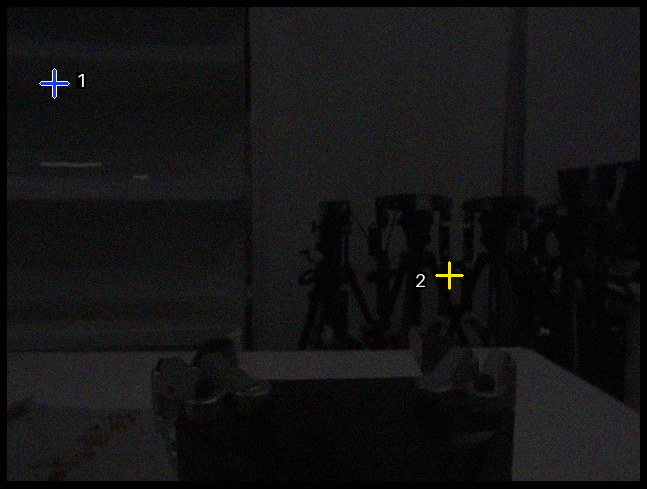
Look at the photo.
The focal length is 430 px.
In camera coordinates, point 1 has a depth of 4 feet.
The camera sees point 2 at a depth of 5 feet.
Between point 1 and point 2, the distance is 4 feet.
